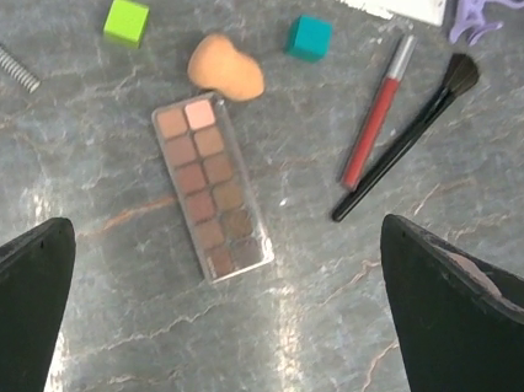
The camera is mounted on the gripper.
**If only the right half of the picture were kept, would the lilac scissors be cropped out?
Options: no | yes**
no

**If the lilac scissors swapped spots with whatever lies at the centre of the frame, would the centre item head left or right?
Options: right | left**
right

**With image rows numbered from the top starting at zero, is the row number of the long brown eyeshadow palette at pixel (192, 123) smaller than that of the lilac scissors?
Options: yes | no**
no

